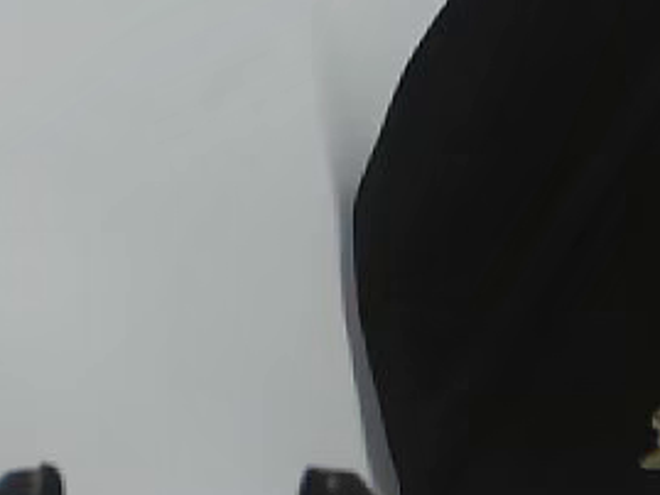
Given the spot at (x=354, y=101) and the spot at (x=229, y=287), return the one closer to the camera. the spot at (x=229, y=287)
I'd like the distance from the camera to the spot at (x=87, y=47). 20.7 in
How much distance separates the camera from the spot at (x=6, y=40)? 20.5 in
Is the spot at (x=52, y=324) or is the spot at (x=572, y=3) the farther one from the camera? the spot at (x=52, y=324)
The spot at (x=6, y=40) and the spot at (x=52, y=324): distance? 6.1 in
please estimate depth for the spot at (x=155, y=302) 17.5 in
